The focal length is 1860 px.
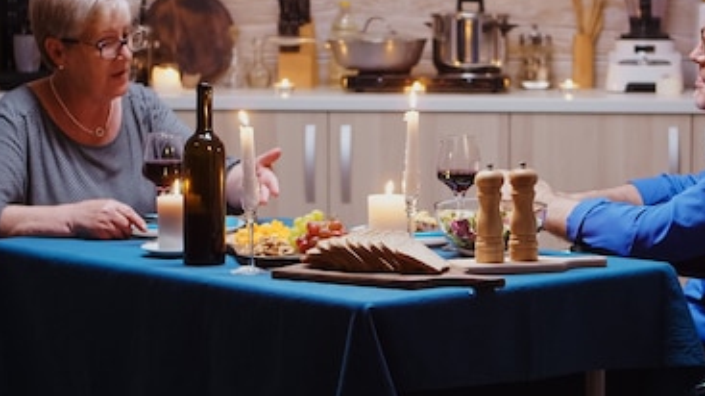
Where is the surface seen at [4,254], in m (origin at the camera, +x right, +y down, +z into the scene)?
(-0.57, 0.09, 3.07)

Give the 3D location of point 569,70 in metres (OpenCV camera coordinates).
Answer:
(0.67, -0.39, 5.69)

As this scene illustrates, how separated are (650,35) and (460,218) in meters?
2.75

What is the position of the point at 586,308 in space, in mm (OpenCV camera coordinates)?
(341, 161, 2697)

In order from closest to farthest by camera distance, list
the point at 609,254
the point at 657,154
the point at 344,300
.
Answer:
the point at 344,300 → the point at 609,254 → the point at 657,154

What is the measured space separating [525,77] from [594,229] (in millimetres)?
2533

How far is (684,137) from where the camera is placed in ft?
17.0

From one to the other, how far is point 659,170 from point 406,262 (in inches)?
106

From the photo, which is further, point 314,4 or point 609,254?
point 314,4

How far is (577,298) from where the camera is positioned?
2.68 metres

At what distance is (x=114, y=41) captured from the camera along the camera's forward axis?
3465 mm

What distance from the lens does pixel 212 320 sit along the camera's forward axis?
2687 millimetres

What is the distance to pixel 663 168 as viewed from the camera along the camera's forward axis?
5.20 meters

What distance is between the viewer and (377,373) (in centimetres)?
243

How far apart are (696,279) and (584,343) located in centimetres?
57

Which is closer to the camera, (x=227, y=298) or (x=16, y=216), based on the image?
(x=227, y=298)

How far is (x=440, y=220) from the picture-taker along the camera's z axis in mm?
2897

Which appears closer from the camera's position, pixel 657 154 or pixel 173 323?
pixel 173 323

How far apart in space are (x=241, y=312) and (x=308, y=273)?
0.11 m

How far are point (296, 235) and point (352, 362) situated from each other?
550 mm

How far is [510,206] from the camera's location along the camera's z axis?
2893 millimetres

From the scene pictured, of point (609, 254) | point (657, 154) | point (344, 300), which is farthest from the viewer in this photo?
point (657, 154)

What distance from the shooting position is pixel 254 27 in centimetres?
576
